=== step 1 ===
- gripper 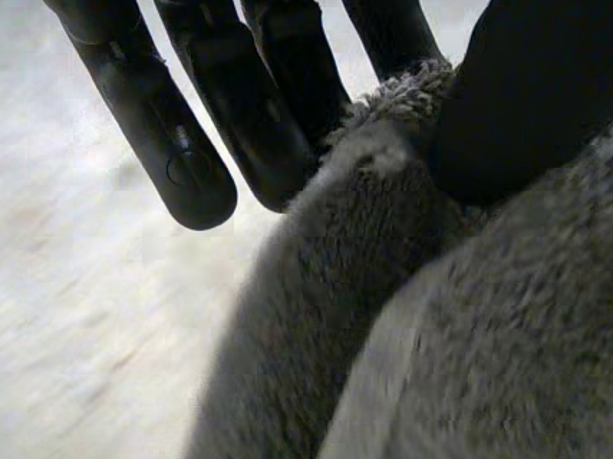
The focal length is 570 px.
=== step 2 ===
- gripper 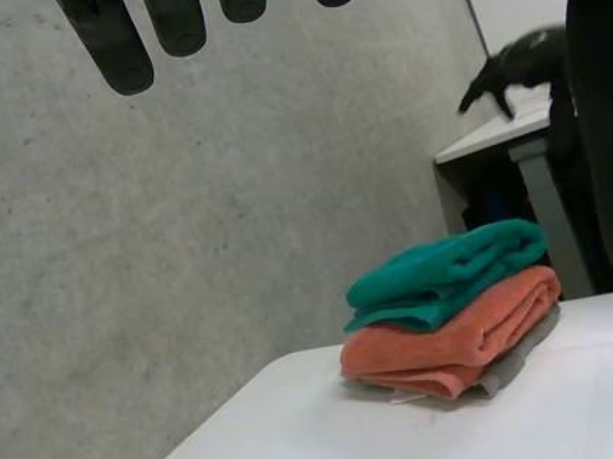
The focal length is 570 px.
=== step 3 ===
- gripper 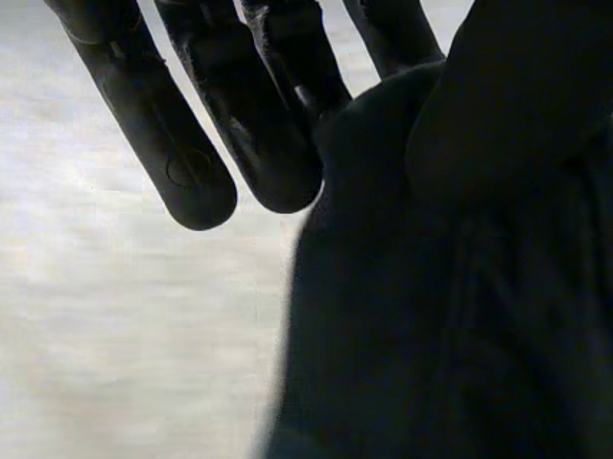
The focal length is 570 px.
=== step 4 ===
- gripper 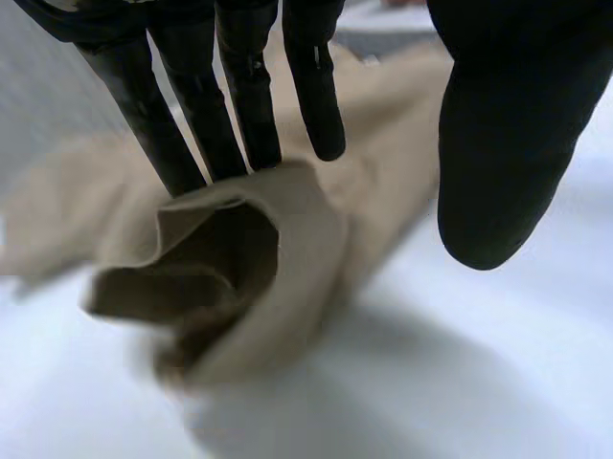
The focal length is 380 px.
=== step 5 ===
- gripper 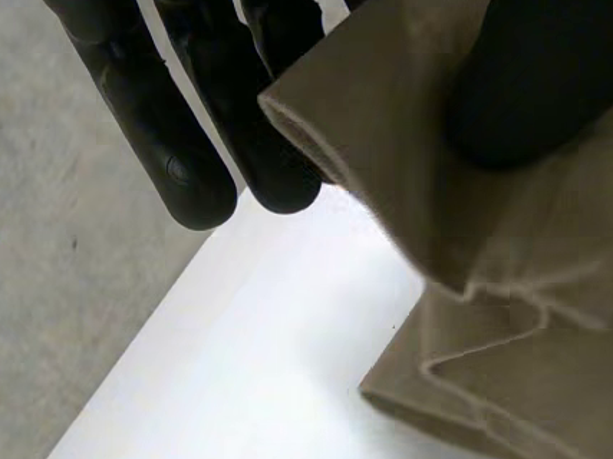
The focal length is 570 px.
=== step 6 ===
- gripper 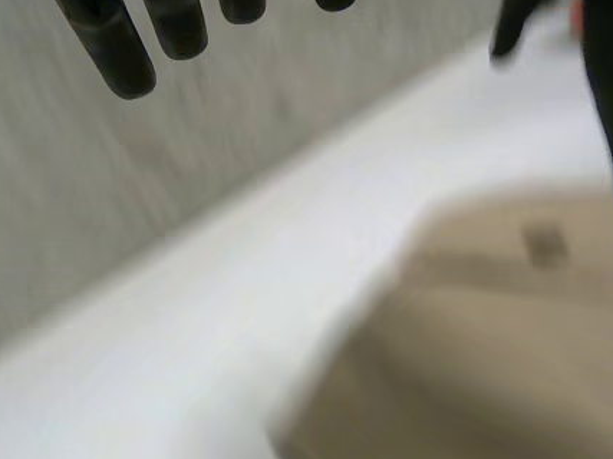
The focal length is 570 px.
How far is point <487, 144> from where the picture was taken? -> about 0.526 metres
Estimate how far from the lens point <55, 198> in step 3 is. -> about 0.808 metres
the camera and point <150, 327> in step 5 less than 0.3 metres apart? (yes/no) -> no
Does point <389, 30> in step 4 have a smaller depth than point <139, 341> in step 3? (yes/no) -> yes
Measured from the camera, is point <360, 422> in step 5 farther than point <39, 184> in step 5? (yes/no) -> no
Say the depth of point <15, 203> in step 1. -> about 0.732 metres
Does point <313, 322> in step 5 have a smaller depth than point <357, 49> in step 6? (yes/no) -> yes
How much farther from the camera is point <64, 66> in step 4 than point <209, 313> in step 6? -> 0.135 metres
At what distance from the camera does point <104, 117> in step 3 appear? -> about 0.934 metres
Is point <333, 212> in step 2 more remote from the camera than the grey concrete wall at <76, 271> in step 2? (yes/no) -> yes
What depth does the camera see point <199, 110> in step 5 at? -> about 0.588 metres
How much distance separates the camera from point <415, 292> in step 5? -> about 0.255 metres
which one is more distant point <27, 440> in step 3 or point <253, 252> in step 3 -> point <253, 252> in step 3
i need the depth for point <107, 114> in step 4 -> about 0.675 metres
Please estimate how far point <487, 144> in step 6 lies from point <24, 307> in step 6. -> about 0.517 metres
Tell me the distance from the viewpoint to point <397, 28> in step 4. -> about 0.570 metres
